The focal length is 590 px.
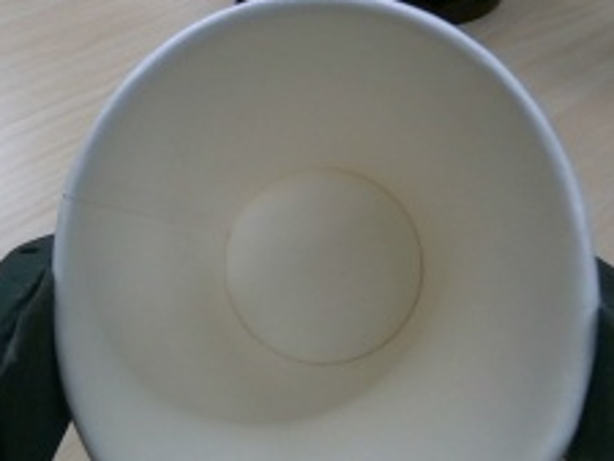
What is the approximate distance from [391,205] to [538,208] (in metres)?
0.034

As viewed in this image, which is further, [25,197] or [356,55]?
[25,197]

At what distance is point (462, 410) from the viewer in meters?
0.091

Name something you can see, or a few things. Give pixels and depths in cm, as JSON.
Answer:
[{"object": "cup", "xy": [320, 265], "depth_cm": 12.1}]

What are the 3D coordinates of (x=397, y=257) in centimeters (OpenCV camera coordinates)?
(1.7, 0.5, 11.9)

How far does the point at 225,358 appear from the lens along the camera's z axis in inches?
4.25

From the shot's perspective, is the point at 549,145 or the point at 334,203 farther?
the point at 334,203

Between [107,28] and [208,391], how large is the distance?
34.8 centimetres

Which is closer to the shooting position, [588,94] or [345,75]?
[345,75]

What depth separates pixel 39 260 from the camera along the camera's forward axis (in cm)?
8.2

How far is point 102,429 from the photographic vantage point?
0.079 metres

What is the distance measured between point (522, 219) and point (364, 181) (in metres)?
0.034

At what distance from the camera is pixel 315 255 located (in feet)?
0.394

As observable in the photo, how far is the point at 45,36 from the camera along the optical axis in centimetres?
37.6

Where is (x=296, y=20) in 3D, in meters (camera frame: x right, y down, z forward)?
(-0.002, -0.030, 0.083)

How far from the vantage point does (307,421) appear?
0.322 ft

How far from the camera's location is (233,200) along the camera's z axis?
111mm

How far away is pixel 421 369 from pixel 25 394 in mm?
63
